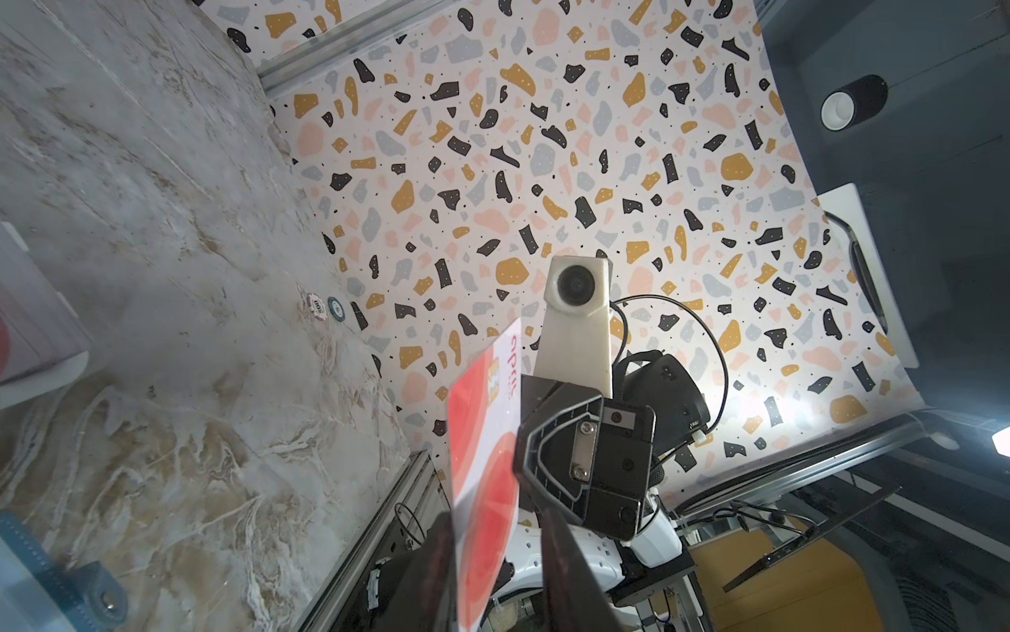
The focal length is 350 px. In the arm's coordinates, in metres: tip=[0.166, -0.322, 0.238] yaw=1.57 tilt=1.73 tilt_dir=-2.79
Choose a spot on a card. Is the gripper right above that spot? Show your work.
Card: pixel (487, 465)
Spot straight below the gripper: below the image
Error right in the image ≈ -0.014 m
Error up in the image ≈ 0.010 m
Image right, in the arm's axes = (cos(yaw), sin(yaw)) = (cos(1.57), sin(1.57)) = (0.001, 1.000)
Image up, in the arm's axes = (-sin(yaw), cos(yaw)) = (-1.000, 0.001)
Move = error right · image right + error up · image up = -0.014 · (0.001, 1.000) + 0.010 · (-1.000, 0.001) = (-0.010, -0.014) m
Target = tip + move = (0.166, -0.322) + (-0.010, -0.014) = (0.156, -0.336) m
Distance to move = √((-0.010)² + (-0.014)²) = 0.017 m
Lined up (within 0.02 m)? 0.017 < 0.02, so yes
